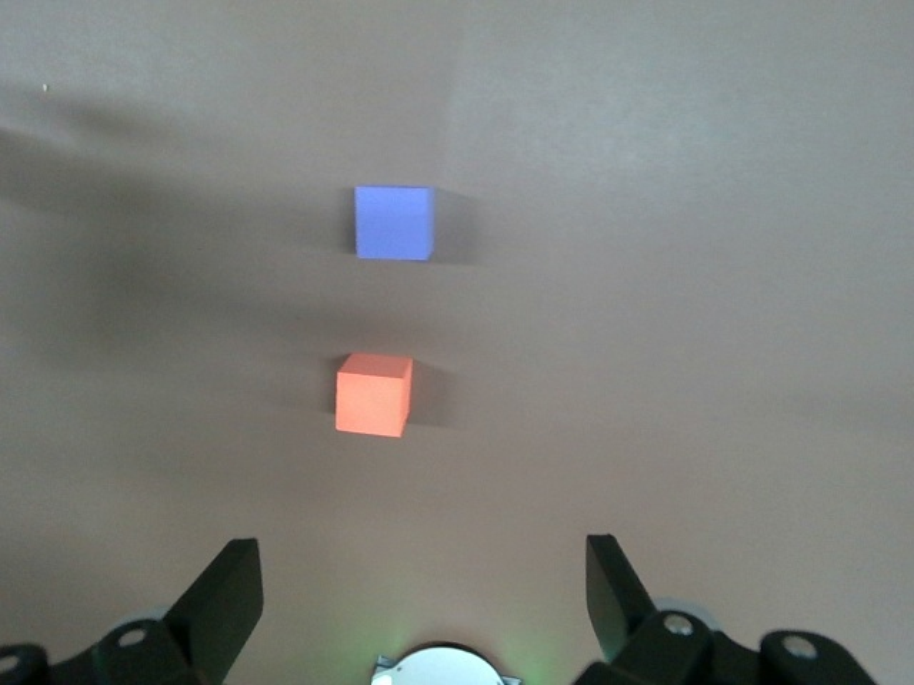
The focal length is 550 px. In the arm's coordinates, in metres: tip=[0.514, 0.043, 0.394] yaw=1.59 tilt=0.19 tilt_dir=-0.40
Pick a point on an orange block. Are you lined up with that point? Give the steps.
Orange block: pixel (373, 381)
Where the gripper would land: (477, 287)
Gap right in the picture ≈ -0.095 m
Gap up in the picture ≈ -0.076 m
Picture right, in the arm's axes = (cos(yaw), sin(yaw)) = (cos(1.59), sin(1.59)) = (-0.019, 1.000)
Picture up, in the arm's axes = (-sin(yaw), cos(yaw)) = (-1.000, -0.019)
Move = gap right * picture right + gap up * picture up = -0.095 * (-0.019, 1.000) + (-0.076) * (-1.000, -0.019) = (0.078, -0.094) m
Goal = tip + move = (0.514, 0.043) + (0.078, -0.094) = (0.592, -0.051) m
Distance to move = sqrt(0.078^2 + (-0.094)^2) = 0.122 m
Lined up (within 0.02 m)? 0.122 >= 0.02, so no
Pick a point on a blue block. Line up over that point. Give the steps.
Blue block: pixel (394, 217)
Where the gripper would land: (477, 287)
Gap right in the picture ≈ -0.068 m
Gap up in the picture ≈ 0.073 m
Picture right, in the arm's axes = (cos(yaw), sin(yaw)) = (cos(1.59), sin(1.59)) = (-0.019, 1.000)
Picture up, in the arm's axes = (-sin(yaw), cos(yaw)) = (-1.000, -0.019)
Move = gap right * picture right + gap up * picture up = -0.068 * (-0.019, 1.000) + 0.073 * (-1.000, -0.019) = (-0.072, -0.069) m
Goal = tip + move = (0.514, 0.043) + (-0.072, -0.069) = (0.442, -0.026) m
Distance to move = sqrt((-0.072)^2 + (-0.069)^2) = 0.100 m
Lined up already (within 0.02 m)? 0.100 >= 0.02, so no
